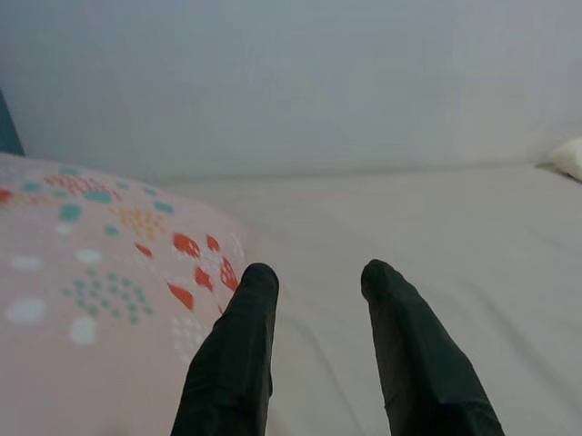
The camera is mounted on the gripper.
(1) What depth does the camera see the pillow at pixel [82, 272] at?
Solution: about 10.8 inches
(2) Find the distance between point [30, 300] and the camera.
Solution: about 9.2 inches
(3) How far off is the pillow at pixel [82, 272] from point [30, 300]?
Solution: about 1.7 inches
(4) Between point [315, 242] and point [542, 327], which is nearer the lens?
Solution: point [542, 327]
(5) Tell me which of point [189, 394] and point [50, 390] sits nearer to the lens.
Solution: point [189, 394]
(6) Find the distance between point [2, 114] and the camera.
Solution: about 22.9 inches
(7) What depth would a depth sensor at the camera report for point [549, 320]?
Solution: about 19.9 inches
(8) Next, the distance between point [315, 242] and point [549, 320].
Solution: about 13.8 inches
